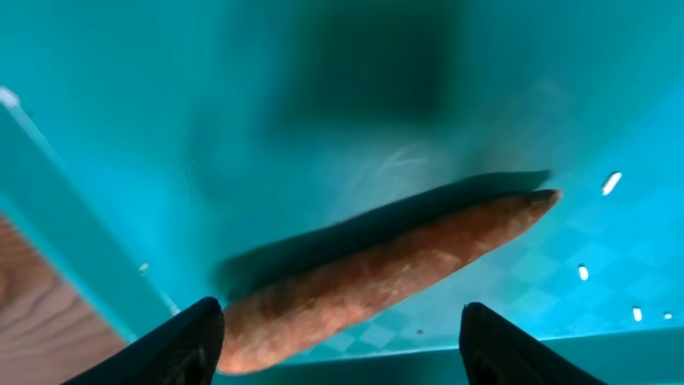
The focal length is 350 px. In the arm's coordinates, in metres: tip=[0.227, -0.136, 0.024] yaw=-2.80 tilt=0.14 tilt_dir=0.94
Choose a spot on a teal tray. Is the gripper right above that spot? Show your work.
Teal tray: at (221, 123)
Spot straight below the gripper: (344, 283)
Error right in the image: about -0.039 m
Error up in the image: about 0.043 m
Image right, in the arm's axes = (cos(yaw), sin(yaw)) = (cos(-2.80), sin(-2.80)) = (-0.942, -0.335)
Image up, in the arm's axes = (-sin(yaw), cos(yaw)) = (0.335, -0.942)
Move = error right * image right + error up * image up = -0.039 * (-0.942, -0.335) + 0.043 * (0.335, -0.942) = (0.051, -0.027) m
New position = tip + move = (0.227, -0.136) + (0.051, -0.027) = (0.278, -0.163) m
Length of the move = sqrt(0.051^2 + (-0.027)^2) = 0.058 m
Lined up (within 0.02 m)? 0.058 >= 0.02, so no
